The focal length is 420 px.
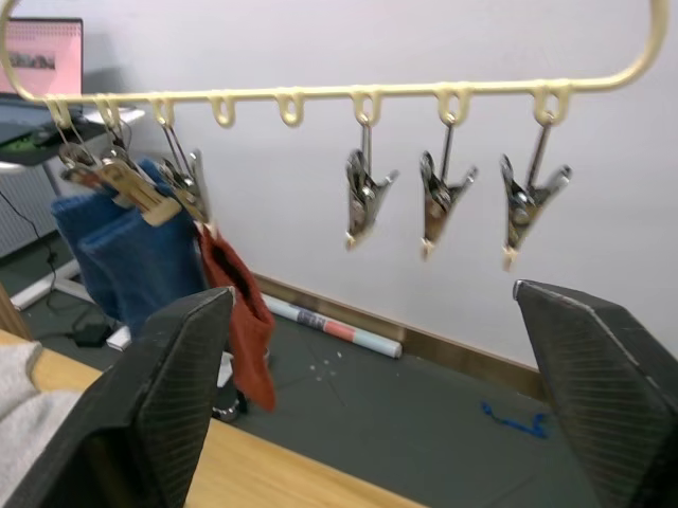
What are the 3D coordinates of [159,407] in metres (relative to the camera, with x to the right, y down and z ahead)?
(-0.029, 0.024, 0.065)

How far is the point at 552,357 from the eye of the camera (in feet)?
0.295

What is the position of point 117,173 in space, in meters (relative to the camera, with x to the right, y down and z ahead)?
(-0.129, -0.046, 0.233)

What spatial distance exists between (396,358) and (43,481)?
1.180m

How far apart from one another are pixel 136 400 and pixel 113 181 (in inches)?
8.24

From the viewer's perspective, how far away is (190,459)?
7.5cm

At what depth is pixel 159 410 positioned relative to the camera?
0.214ft

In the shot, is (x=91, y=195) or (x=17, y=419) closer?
(x=91, y=195)

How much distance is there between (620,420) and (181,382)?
7.4 centimetres

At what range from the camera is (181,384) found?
72mm

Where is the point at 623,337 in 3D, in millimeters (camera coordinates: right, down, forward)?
(48, 14, 70)

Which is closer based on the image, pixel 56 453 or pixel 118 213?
pixel 56 453

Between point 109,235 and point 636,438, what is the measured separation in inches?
10.68

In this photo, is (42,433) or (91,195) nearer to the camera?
(91,195)

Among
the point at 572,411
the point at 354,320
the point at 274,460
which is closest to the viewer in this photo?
the point at 572,411

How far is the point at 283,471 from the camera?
314 mm

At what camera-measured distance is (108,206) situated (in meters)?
0.252

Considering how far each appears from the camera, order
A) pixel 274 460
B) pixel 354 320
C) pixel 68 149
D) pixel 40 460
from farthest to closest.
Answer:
pixel 354 320, pixel 274 460, pixel 68 149, pixel 40 460

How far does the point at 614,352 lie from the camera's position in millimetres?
69

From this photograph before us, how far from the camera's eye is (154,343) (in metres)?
0.071

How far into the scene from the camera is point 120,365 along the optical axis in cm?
6.7

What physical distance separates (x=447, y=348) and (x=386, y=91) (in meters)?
1.046
